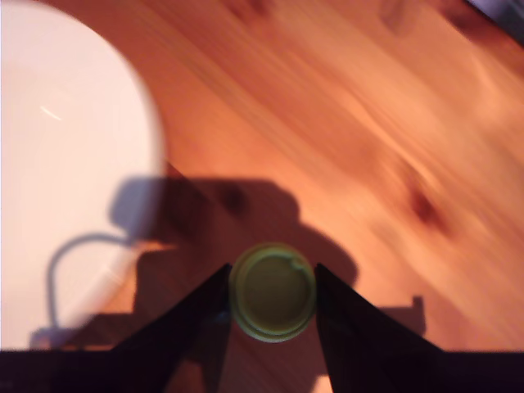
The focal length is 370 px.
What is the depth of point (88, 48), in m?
0.20
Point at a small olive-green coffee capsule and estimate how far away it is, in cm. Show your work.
Location: (272, 290)
Endpoints: (272, 243), (272, 342)
Span in pixels = 342 - 243 = 99 px
Real span ~ 3.0 cm
Depth = focal length * real span / span in pixels = 370 * 3.0 / 99 = 11.2 cm
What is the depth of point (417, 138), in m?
0.22
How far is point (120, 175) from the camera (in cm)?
18.9
